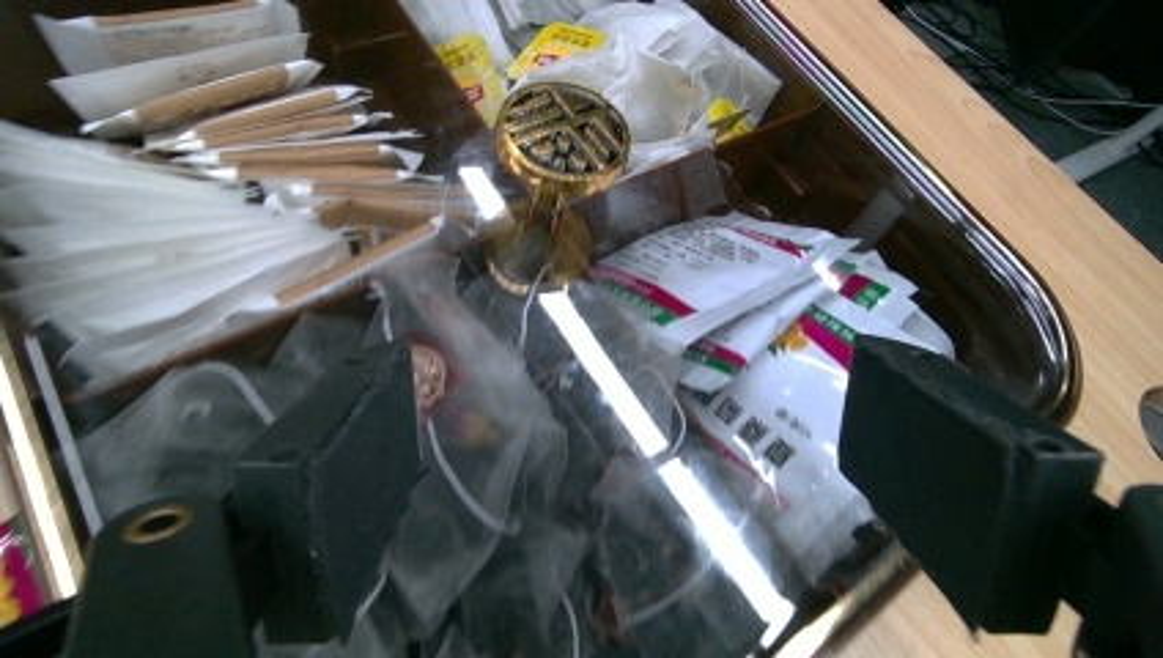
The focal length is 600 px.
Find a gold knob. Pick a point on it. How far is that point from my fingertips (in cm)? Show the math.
Where the fingertips would meet: pixel (627, 363), depth ≈ 11.2 cm
Gold knob: pixel (563, 132), depth ≈ 14.1 cm
Forward = object depth - fingertip depth = 14.1 - 11.2 = 2.9 cm
Right of the fingertips ≈ -1.3 cm
Down from the fingertips ≈ -5.3 cm
Distance = √(forward² + right² + down²) = √(2.9² + (-1.3)² + (-5.3)²) = 6.2 cm
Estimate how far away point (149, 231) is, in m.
0.142
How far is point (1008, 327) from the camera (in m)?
0.194
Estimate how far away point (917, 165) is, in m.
0.203
